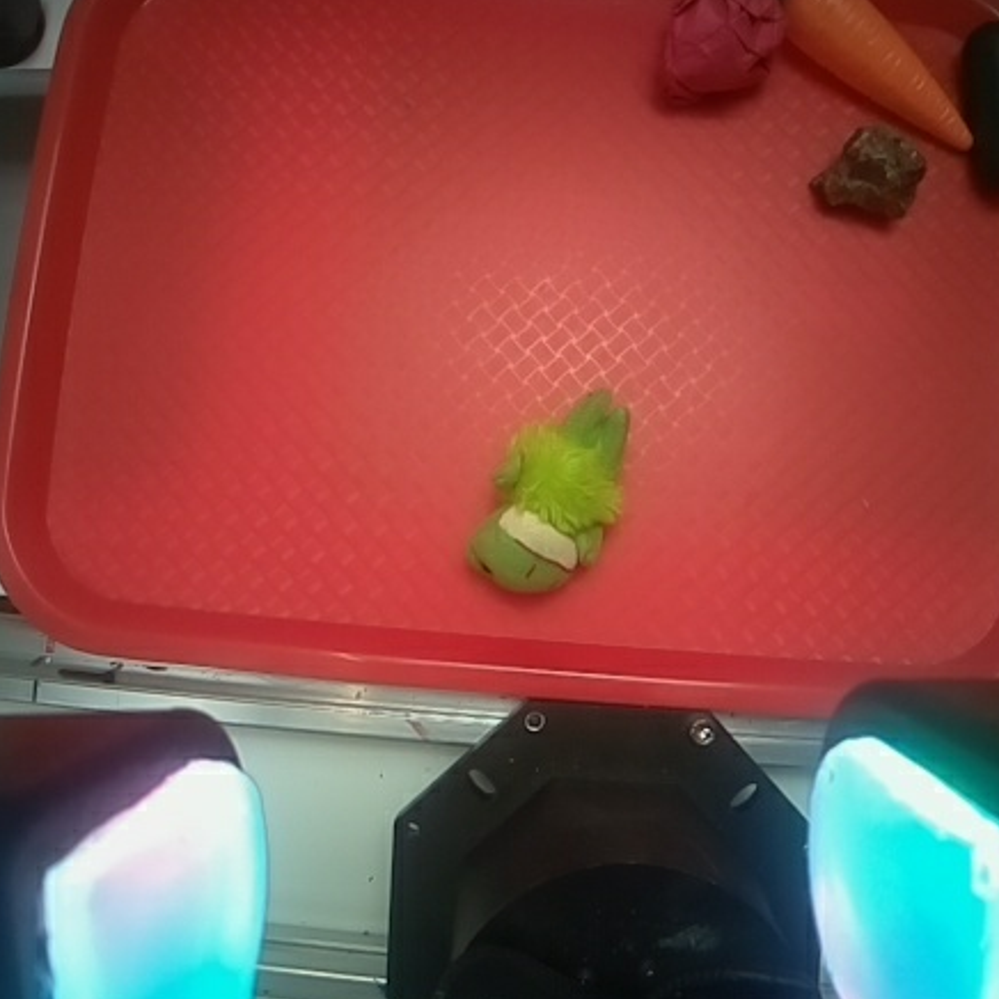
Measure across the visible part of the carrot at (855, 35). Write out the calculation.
Actual size ≈ 3.1 cm
Endpoints: (823, 68), (879, 11)
Size in pixels = √((879 − 823)² + (68 − 11)²) = 80 px
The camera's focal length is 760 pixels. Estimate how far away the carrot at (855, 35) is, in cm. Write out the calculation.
Depth = focal length × actual size ÷ size in pixels = 760 × 3.1 ÷ 80 = 29.4 cm
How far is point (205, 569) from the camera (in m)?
0.29
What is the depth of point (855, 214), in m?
0.30
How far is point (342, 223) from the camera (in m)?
0.30
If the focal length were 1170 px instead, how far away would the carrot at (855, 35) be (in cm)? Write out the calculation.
Depth = focal length × actual size ÷ size in pixels = 1170 × 3.1 ÷ 80 = 45.3 cm
